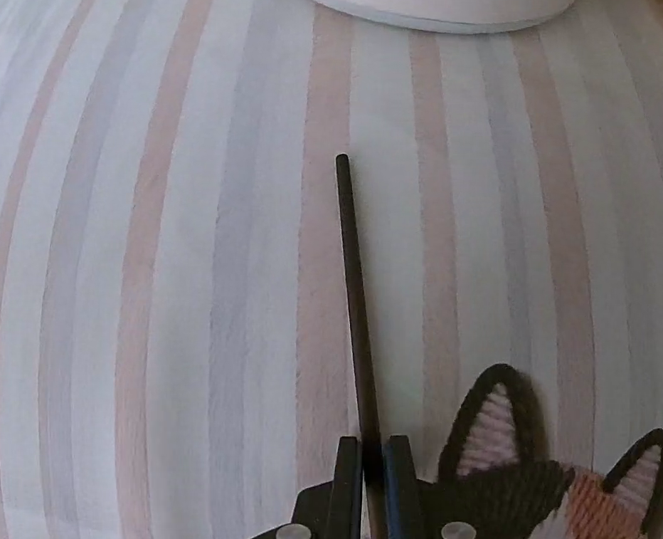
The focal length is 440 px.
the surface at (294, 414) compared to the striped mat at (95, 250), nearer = surface at (294, 414)
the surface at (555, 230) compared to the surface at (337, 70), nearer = surface at (555, 230)
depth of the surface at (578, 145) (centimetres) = 15
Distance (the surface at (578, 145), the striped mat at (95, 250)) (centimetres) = 19
